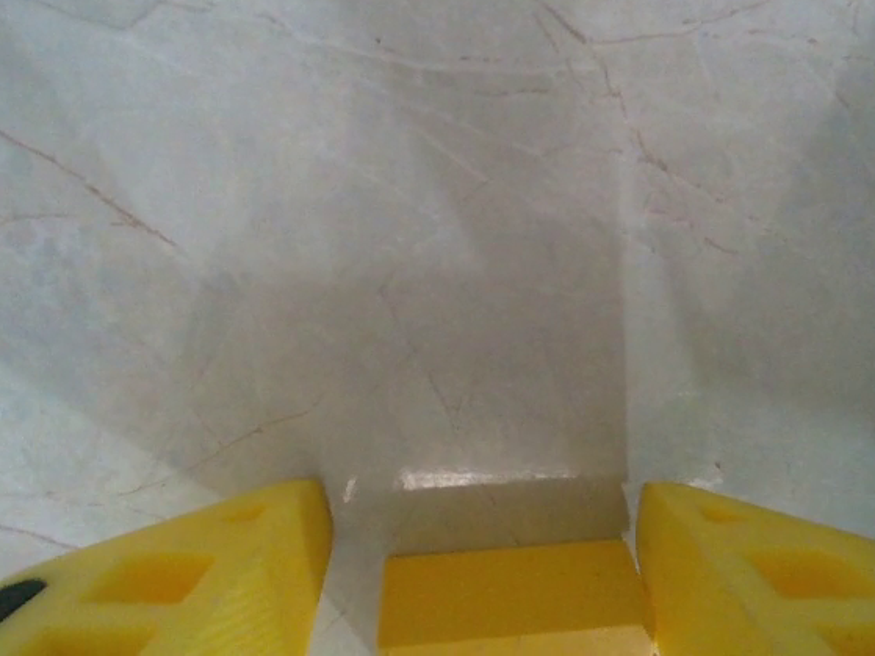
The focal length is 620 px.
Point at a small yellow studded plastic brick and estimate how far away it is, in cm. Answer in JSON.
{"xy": [507, 595], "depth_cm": 8.7}
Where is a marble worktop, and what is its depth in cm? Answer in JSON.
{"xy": [456, 141], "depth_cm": 7.3}
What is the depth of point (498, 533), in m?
0.10
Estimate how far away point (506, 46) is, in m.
0.07
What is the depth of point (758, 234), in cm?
8.0
